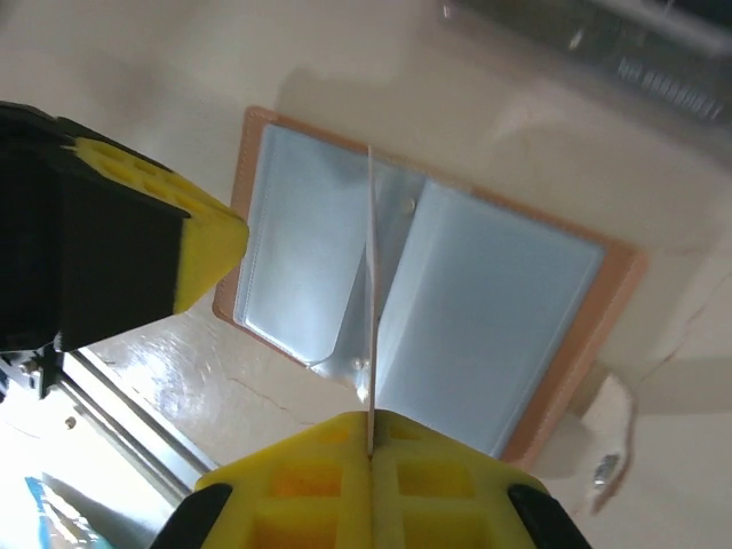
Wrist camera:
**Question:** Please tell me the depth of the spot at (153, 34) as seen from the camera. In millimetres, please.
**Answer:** 211

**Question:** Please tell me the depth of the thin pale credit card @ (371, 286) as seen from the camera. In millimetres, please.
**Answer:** 175

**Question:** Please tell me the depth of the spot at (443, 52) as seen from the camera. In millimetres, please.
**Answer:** 152

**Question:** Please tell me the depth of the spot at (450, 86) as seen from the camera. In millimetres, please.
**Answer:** 153

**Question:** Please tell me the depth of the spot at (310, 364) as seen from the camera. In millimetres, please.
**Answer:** 209

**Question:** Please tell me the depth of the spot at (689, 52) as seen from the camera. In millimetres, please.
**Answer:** 111

